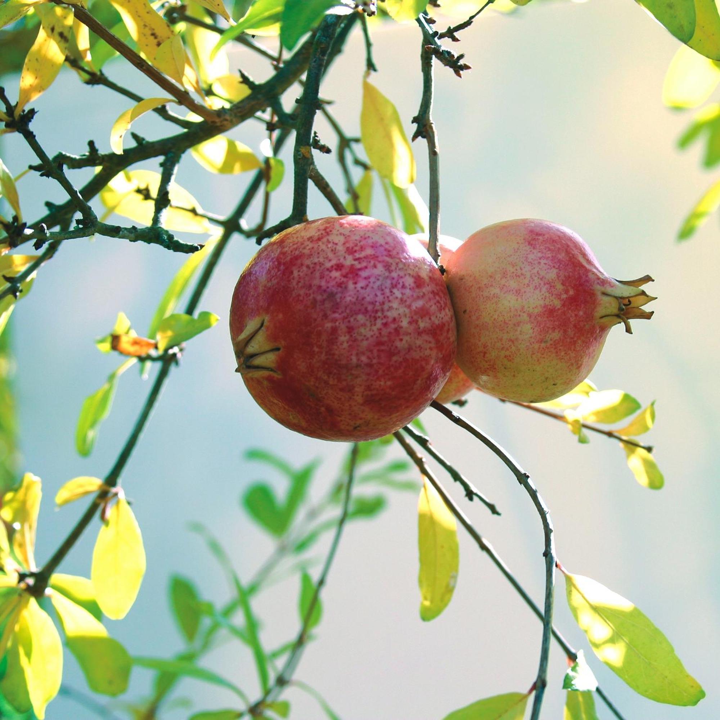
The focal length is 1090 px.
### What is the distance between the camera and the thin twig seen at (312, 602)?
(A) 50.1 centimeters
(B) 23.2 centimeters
A

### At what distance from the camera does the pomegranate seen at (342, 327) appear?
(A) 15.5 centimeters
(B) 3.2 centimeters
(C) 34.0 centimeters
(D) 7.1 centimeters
C

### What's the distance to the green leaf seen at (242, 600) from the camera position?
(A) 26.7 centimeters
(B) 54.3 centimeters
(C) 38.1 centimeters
B

